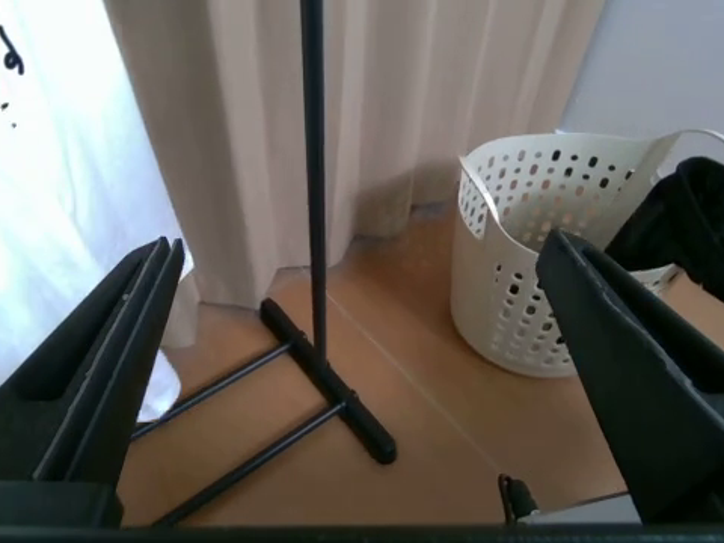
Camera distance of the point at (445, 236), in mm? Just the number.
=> 1238
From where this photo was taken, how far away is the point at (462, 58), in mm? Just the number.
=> 999
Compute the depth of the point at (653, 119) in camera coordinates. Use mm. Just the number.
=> 1225
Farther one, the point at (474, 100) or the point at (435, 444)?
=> point at (474, 100)
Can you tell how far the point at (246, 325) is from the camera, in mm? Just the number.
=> 1014
